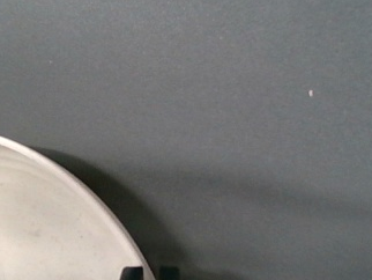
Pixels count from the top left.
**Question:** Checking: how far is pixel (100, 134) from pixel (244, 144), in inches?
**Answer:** It's about 2.5 inches.

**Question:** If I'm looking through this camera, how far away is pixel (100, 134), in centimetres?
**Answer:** The depth is 19.4 centimetres.

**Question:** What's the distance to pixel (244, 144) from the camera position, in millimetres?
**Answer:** Pixel (244, 144) sits about 175 millimetres away.

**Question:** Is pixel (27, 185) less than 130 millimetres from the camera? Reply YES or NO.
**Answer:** NO

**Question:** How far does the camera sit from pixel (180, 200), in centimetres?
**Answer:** Depth: 18.6 centimetres.

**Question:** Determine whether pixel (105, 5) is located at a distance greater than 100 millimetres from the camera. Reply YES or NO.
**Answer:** YES

